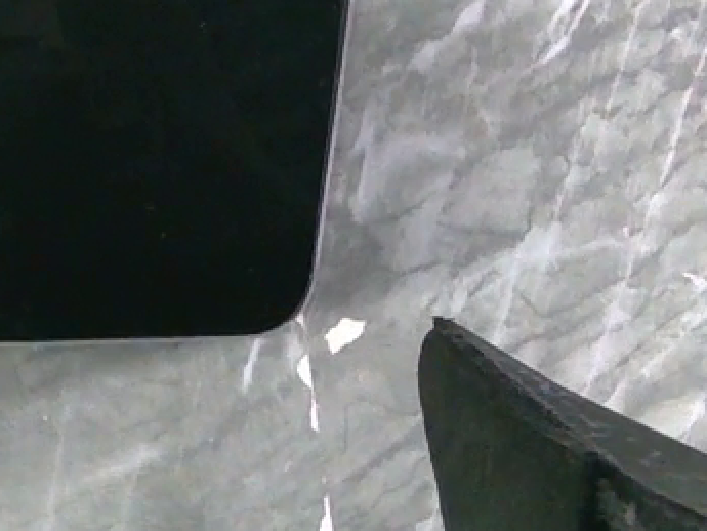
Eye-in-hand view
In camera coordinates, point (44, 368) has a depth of 16 cm.
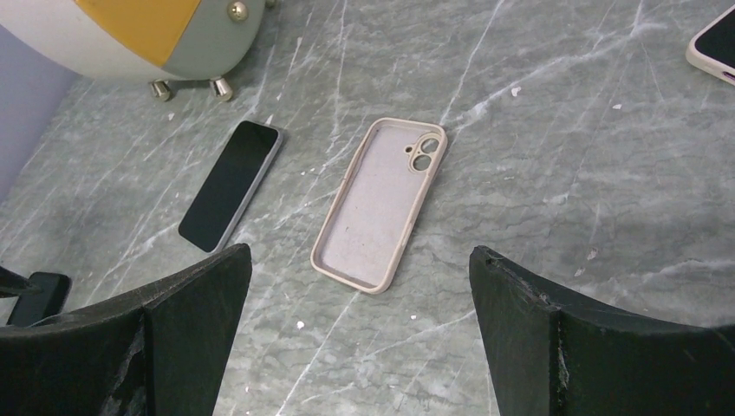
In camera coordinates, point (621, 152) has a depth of 27 cm.
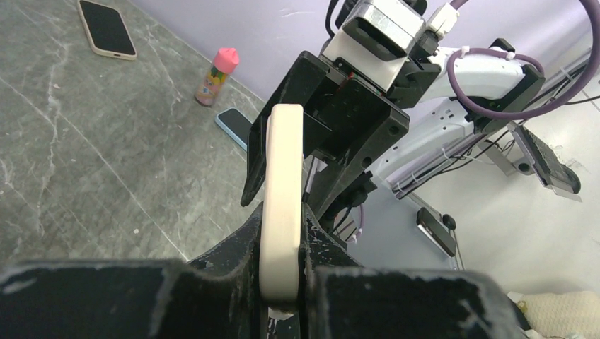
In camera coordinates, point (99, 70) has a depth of 53 cm.
